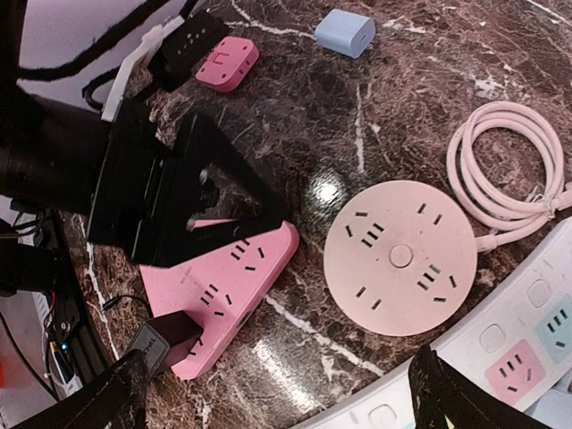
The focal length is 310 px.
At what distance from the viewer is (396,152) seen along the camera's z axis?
0.224 metres

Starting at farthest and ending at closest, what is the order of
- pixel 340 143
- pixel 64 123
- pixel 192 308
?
pixel 340 143
pixel 192 308
pixel 64 123

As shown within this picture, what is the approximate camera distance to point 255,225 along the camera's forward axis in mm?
159

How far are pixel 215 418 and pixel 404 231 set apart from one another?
21.9cm

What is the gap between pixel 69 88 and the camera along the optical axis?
368 millimetres

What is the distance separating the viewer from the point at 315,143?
25.3 cm

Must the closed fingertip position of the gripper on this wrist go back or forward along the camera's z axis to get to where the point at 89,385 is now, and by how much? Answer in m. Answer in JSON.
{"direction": "back", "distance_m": 0.029}

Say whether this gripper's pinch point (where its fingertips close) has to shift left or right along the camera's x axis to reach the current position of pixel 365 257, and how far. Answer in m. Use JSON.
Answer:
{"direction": "right", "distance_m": 0.055}

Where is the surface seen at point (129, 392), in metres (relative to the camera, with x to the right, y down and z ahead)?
(-0.047, 0.056, 0.078)

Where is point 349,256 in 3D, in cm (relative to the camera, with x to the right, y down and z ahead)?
(4.5, 2.7, 19.1)

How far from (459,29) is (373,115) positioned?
139 millimetres

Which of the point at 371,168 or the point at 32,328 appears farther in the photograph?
the point at 32,328

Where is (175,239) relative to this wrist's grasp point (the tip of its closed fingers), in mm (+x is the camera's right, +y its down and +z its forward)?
(-42, -42, 27)

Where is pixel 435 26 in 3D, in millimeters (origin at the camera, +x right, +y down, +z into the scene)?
(155, -186, 235)

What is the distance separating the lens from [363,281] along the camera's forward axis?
0.184 metres

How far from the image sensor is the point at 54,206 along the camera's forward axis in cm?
12.5

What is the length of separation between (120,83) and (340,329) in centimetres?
21.1

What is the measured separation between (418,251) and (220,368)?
0.183 meters

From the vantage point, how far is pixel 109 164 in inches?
4.38

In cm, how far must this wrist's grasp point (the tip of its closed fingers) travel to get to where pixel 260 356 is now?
14.5

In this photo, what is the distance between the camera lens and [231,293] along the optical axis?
212 millimetres

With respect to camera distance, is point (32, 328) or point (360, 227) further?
point (32, 328)

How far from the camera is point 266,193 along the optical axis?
161 mm

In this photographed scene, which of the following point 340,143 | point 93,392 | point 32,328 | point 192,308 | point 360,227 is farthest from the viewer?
point 32,328

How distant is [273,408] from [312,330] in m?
0.074

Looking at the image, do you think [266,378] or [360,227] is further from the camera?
[266,378]

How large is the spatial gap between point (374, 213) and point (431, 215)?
37 mm
